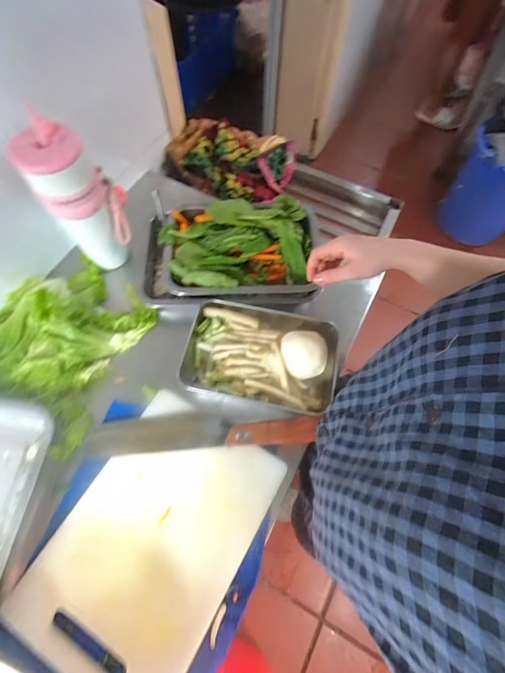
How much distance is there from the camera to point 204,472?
1.438 ft

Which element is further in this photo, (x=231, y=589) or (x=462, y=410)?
(x=231, y=589)

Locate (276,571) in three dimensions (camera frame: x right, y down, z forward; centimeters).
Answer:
(8.5, 81.6, 112.6)

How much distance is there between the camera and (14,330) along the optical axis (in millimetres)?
503

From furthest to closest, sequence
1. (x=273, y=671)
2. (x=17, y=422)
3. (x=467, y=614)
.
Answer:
(x=273, y=671), (x=17, y=422), (x=467, y=614)

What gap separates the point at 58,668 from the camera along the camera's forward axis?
35.4 cm

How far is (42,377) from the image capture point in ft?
1.524

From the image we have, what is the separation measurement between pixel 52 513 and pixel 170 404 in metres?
0.201

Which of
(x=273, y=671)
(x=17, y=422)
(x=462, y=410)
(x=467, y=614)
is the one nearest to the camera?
(x=467, y=614)

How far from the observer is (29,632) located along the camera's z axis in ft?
1.196

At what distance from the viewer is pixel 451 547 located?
16.5cm

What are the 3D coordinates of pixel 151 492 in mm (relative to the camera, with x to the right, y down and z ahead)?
(-131, 203, 421)

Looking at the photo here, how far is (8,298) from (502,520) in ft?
2.188

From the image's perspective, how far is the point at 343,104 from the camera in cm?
218.9

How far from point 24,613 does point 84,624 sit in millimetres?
71

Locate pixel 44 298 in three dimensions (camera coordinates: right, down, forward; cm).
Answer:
(-33.0, -6.1, 51.5)

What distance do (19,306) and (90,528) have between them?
347 millimetres

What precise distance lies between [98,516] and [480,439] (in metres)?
0.425

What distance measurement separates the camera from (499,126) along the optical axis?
1500 millimetres

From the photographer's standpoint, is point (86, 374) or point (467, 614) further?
point (86, 374)

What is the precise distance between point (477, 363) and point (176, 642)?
1.407 ft

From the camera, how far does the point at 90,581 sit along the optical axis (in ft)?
1.265

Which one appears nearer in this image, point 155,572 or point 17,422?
point 155,572
